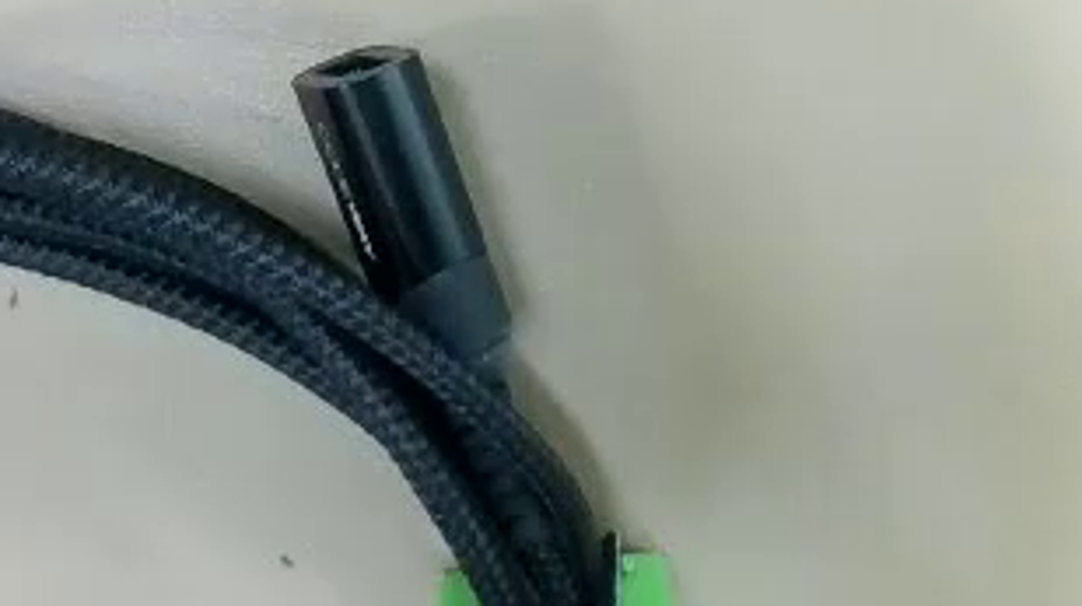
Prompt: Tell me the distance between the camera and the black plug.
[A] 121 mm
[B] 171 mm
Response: [A]

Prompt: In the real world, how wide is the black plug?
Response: 12 mm.

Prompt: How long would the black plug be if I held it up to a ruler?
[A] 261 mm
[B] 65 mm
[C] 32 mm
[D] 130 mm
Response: [C]

